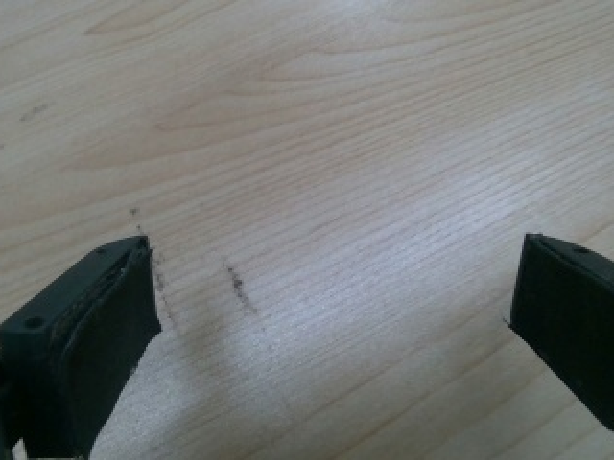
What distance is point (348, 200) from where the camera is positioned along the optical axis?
0.131 m

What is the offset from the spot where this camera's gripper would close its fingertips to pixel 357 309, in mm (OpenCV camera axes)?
(10, 15, 5)

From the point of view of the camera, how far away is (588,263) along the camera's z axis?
7.8 centimetres

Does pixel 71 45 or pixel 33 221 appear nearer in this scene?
pixel 33 221

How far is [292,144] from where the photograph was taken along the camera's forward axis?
139 millimetres

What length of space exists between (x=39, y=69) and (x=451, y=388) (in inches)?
7.03

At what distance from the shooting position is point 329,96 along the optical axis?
0.145 metres

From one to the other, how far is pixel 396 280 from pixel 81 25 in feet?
0.507

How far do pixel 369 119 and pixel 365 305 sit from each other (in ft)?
0.207

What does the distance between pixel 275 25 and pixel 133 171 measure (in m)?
0.077

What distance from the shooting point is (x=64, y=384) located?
0.194 ft

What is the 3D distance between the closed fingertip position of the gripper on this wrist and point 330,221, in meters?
0.018

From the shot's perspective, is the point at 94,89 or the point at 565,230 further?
the point at 94,89

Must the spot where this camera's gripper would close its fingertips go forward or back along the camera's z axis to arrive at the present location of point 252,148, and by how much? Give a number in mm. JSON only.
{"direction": "forward", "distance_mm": 25}

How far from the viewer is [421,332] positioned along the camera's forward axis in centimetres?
11.6

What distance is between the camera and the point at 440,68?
0.149 meters

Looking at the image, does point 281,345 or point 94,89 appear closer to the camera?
point 281,345

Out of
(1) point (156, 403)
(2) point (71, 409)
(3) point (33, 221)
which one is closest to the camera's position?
(2) point (71, 409)

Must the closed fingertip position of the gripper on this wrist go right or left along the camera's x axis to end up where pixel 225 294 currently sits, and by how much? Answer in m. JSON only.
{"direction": "left", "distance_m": 0.028}

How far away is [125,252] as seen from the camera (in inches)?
3.23

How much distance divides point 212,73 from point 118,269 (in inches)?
3.81

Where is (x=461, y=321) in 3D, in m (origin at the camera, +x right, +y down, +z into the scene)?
(0.043, 0.025, 0.117)

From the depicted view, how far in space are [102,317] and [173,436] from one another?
55 millimetres

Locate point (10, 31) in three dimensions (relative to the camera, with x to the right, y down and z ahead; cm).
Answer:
(-11.9, -7.9, 16.0)

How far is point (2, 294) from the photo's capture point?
0.123 meters

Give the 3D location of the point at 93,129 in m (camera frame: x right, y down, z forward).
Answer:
(-0.076, -0.036, 0.143)

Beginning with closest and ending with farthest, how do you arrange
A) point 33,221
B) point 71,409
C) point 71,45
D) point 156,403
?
point 71,409
point 156,403
point 33,221
point 71,45
